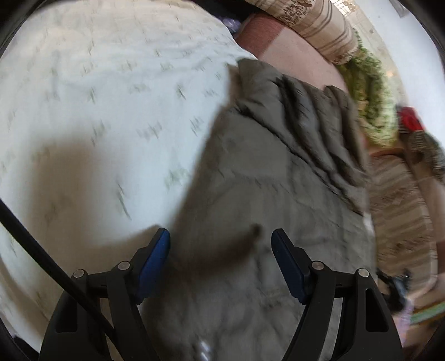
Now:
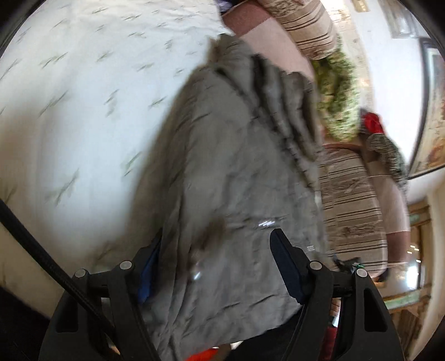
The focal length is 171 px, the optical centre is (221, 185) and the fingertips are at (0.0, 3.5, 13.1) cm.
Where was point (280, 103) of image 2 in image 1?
[319, 135]
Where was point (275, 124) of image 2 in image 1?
[316, 161]
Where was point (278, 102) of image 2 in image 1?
[316, 133]
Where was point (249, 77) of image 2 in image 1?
[280, 111]
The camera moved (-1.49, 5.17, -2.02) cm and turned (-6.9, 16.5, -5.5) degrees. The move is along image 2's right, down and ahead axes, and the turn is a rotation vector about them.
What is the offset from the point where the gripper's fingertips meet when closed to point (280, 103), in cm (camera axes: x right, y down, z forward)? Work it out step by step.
Match in image 1: (319, 135)
Lens distortion: too large to triangulate
Estimated depth ~ 27.3 cm
Right of the camera ~ 10.8 cm
Down from the camera ~ -15.0 cm
From the fingertips = (right, down, depth) - fingertips = (10.8, -15.0, 27.3) - (0.0, 3.5, 13.1) = (10.8, -18.5, 14.2) cm
Between the fingers? no
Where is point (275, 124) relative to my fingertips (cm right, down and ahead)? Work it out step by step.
Match in image 1: (316, 161)
Lens distortion: too large to triangulate
Estimated depth ~ 28.6 cm
Right of the camera ~ 9.8 cm
Down from the camera ~ -11.1 cm
From the fingertips = (right, down, depth) - fingertips = (9.8, -11.1, 28.6) - (0.0, 3.5, 13.1) = (9.8, -14.6, 15.5) cm
Between the fingers? no
